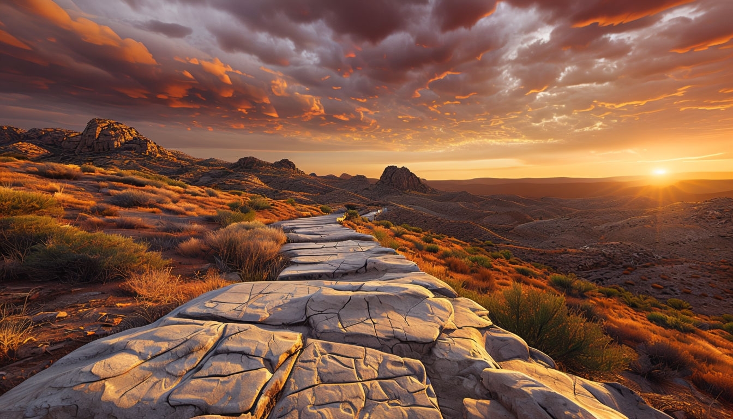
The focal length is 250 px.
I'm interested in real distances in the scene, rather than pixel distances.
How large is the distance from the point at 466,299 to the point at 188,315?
378cm

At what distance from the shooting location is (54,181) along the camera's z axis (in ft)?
40.1

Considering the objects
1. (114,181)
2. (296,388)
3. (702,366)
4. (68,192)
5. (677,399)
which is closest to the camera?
(296,388)

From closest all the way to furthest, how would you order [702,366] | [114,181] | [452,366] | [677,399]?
[452,366] → [677,399] → [702,366] → [114,181]

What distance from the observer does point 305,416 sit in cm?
170

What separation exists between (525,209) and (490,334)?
71.0m

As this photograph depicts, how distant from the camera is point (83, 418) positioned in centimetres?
157

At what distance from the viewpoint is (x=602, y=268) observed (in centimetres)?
1964

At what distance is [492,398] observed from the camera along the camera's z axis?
2.08 m

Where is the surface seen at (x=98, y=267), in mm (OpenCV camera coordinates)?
(-4284, 921, 4012)

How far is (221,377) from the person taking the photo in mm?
1904

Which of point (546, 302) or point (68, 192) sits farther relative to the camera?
point (68, 192)

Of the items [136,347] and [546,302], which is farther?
[546,302]

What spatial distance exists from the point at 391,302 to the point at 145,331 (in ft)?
8.26

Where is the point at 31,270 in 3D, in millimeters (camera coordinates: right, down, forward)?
(-5064, 920, 3791)

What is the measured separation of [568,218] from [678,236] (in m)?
15.3

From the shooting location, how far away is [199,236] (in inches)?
282

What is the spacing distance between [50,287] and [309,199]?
43767 millimetres

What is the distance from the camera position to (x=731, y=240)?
79.4ft

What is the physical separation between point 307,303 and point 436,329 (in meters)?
1.55

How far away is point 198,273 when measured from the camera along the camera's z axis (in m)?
4.79

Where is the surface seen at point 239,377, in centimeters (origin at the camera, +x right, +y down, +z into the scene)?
(-97, 128, 191)
